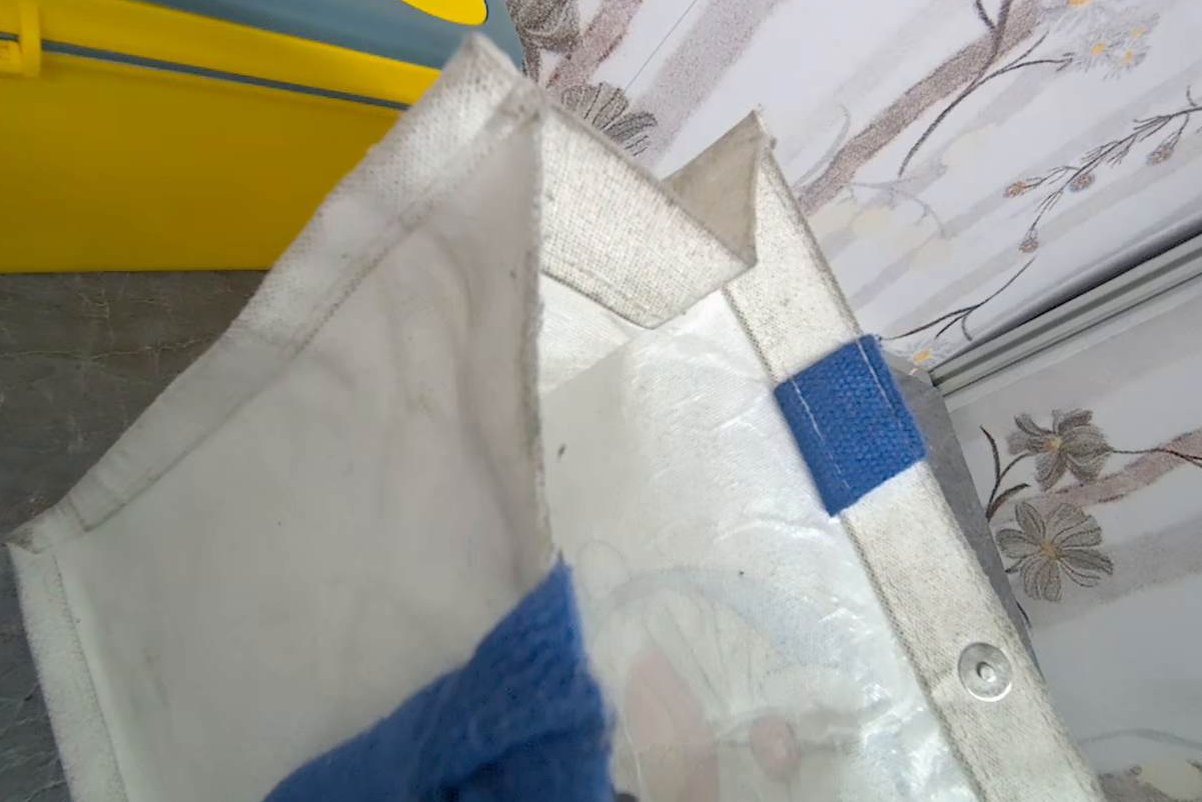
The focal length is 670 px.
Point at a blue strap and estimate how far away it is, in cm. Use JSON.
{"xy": [840, 403], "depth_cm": 21.2}
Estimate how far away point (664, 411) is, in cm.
21.5
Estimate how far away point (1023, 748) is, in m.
0.195
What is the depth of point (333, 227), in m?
0.121
